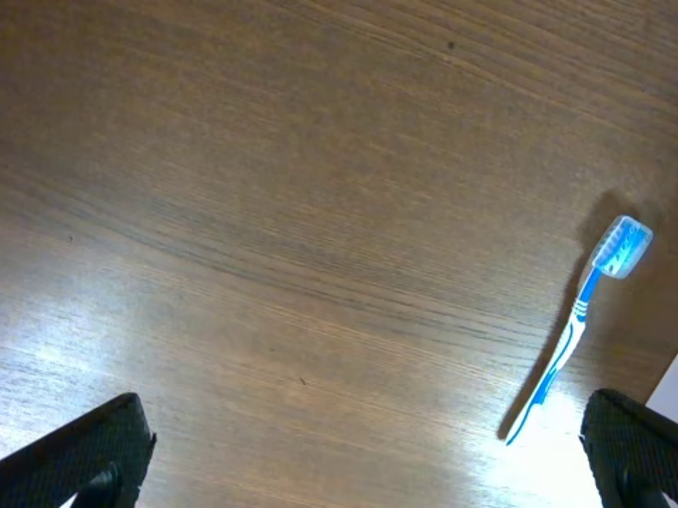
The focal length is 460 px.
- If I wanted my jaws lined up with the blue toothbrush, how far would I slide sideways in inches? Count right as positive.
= 6.0
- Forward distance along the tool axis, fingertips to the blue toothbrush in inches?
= 7.1
